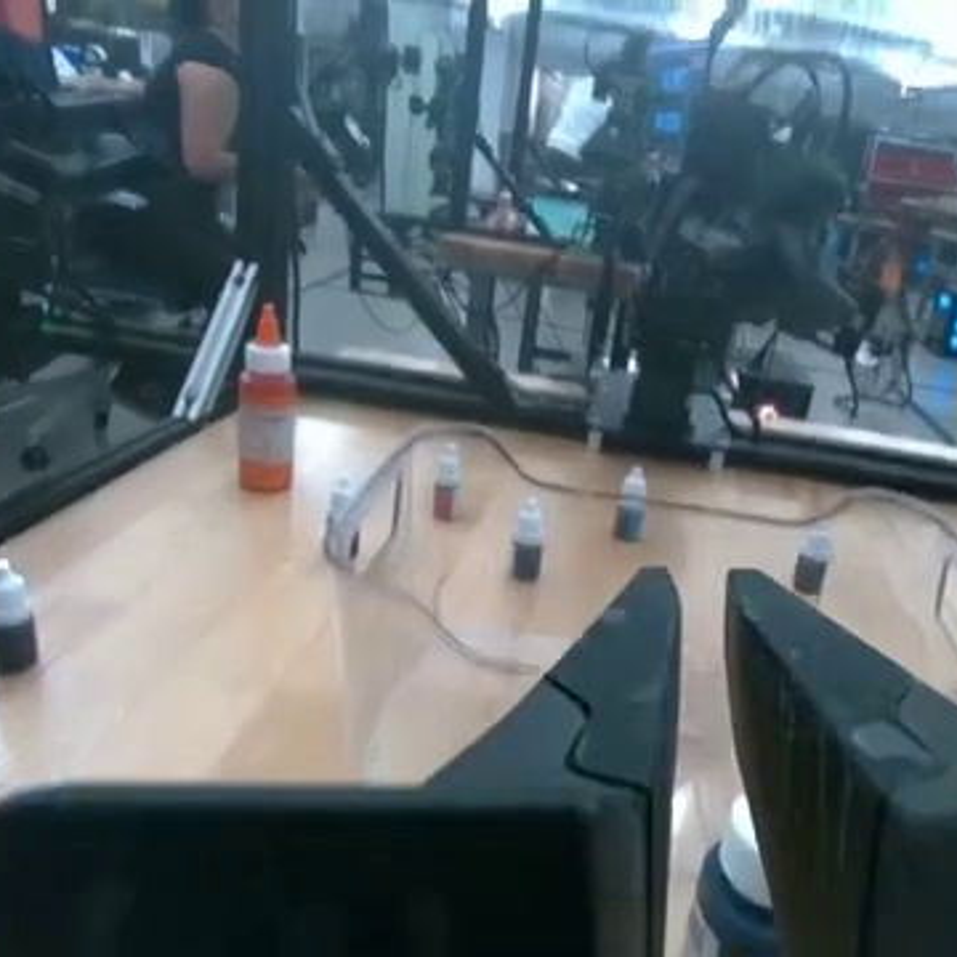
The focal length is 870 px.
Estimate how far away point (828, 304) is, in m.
0.560
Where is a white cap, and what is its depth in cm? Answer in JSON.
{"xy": [3, 586], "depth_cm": 35.6}
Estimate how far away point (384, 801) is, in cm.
3.6
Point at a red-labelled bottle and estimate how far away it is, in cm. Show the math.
Pixel: (269, 381)
Edges: (263, 490), (271, 309)
Apparent size = √((271 - 263)² + (490 - 309)²) = 181 px
Real size ≈ 11.7 cm
Distance from the camera = focal length · real size / apparent size = 870 · 11.7 / 181 = 56.2 cm
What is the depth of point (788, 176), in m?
0.599
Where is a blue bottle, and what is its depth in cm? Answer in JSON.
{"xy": [737, 891], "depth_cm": 21.0}
